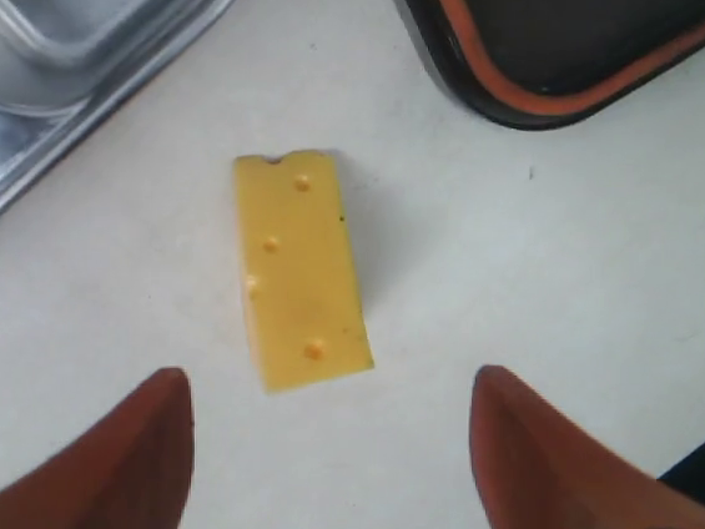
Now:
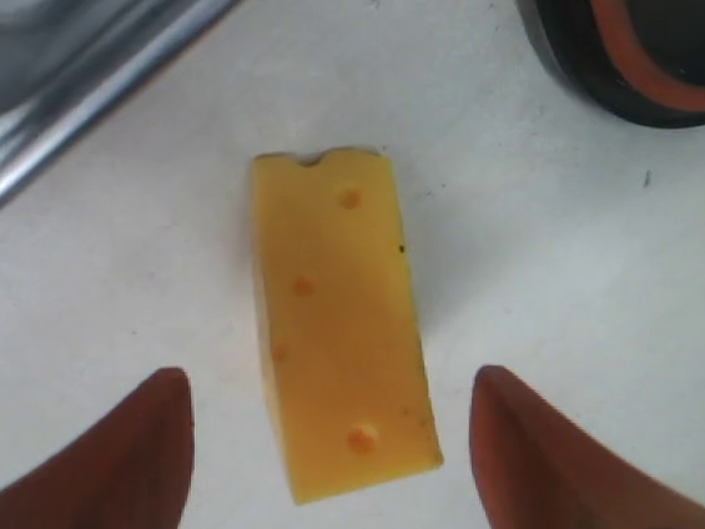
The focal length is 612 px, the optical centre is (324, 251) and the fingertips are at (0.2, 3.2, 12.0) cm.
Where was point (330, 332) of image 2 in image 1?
[290, 276]
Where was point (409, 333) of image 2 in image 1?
[349, 277]
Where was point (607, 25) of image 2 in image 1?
[470, 55]
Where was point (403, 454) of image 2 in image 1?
[344, 360]
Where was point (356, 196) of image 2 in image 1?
[308, 183]
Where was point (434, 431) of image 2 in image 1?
[367, 344]
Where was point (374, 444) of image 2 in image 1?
[323, 353]
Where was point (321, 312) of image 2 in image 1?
[283, 262]
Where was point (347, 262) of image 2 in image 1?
[302, 228]
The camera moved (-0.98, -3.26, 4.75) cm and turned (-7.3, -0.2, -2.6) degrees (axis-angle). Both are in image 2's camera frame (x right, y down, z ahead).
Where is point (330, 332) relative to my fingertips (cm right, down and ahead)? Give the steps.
Match in image 1: (290, 276)
Lens distortion: small
Without the rotation = (290, 276) rotated by (7.3, 0.2, 2.6) degrees = (293, 196)
Shift in y = 196 − 332 = -136 px
Pixels from centre = 196 − 251 = -55 px
Depth = (focal length × move down − pixels from centre × move ahead) / shift = (612 × (-3.26) − (-55) × 4.75) / (-136) = (-1995.12 − (-261.25)) / (-136) = -1733.87 / (-136) = 12.7 cm
Right of the camera = (x − centre x) × depth / focal length = (330 − 324) × 12.7 / 612 = 0.1 cm
Down from the camera = (y − centre y) × depth / focal length = (332 − 251) × 12.7 / 612 = 1.7 cm
Offset = (right, down, depth) − fingertips = (0.1, 1.7, 12.7) − (0.2, 3.2, 12.0) = (-0.1, -1.5, 0.7) cm
If I closed now, would that point be between the fingertips? maybe
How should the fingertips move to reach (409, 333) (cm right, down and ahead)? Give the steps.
Match in image 1: (349, 277)
Lens distortion: small
Without the rotation = (349, 277) rotated by (7.3, 0.2, 2.6) degrees = (352, 200)
Shift in y = 200 − 333 = -133 px
Pixels from centre = 200 − 251 = -51 px
Depth = (focal length × move down − pixels from centre × move ahead) / shift = (612 × (-3.26) − (-51) × 4.75) / (-133) = (-1995.12 − (-242.25)) / (-133) = -1752.87 / (-133) = 13.2 cm
Right of the camera = (x − centre x) × depth / focal length = (409 − 324) × 13.2 / 612 = 1.8 cm
Down from the camera = (y − centre y) × depth / focal length = (333 − 251) × 13.2 / 612 = 1.8 cm
Offset = (right, down, depth) − fingertips = (1.8, 1.8, 13.2) − (0.2, 3.2, 12.0) = (1.6, -1.4, 1.2) cm
If I closed now, would that point be between the fingertips? no
